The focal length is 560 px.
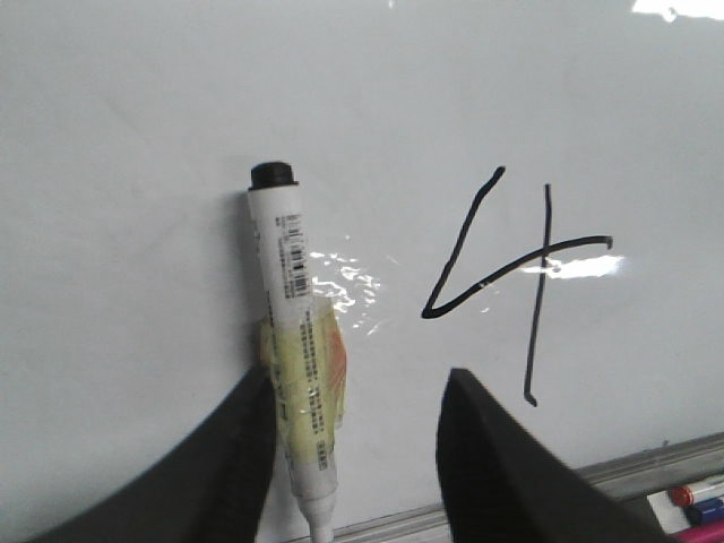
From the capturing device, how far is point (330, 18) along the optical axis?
19.4cm

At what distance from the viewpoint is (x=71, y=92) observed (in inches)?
6.58

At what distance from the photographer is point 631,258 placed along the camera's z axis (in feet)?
0.853

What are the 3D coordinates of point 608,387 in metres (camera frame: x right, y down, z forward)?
(0.115, 0.065, 0.262)

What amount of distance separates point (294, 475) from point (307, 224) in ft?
0.280

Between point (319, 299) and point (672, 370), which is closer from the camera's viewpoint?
point (319, 299)

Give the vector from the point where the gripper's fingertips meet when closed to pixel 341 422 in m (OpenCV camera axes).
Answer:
(-0.008, 0.032, 0.093)

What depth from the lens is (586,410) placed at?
25.8 centimetres

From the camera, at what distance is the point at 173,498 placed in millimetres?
68

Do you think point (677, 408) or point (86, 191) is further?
point (677, 408)

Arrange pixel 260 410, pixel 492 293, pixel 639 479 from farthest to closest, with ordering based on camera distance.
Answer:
pixel 639 479 → pixel 492 293 → pixel 260 410

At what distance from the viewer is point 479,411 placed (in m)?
0.094

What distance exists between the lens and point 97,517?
0.209 feet

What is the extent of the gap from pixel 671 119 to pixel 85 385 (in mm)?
265

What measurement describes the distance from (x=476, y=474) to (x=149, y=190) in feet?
0.443

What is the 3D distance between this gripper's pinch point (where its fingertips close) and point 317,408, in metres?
0.072

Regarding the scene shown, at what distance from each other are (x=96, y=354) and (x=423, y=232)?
12.2 centimetres

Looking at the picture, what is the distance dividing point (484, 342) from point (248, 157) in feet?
0.401

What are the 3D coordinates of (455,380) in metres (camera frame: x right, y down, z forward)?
(0.018, 0.025, 0.107)

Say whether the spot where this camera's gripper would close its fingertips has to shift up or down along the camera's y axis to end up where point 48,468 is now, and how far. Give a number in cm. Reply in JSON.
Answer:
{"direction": "down", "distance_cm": 3.6}

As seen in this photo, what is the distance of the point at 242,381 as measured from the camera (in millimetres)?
102

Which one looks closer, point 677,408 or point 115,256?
point 115,256

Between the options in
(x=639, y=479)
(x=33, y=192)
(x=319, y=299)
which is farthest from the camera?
(x=639, y=479)

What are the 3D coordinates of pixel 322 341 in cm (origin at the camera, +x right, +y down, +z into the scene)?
(-1.3, 3.1, 18.7)

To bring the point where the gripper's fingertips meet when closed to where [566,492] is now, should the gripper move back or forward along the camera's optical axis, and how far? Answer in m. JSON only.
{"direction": "back", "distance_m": 0.044}

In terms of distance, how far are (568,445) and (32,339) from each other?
0.723 ft

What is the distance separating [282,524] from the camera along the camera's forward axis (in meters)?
0.208
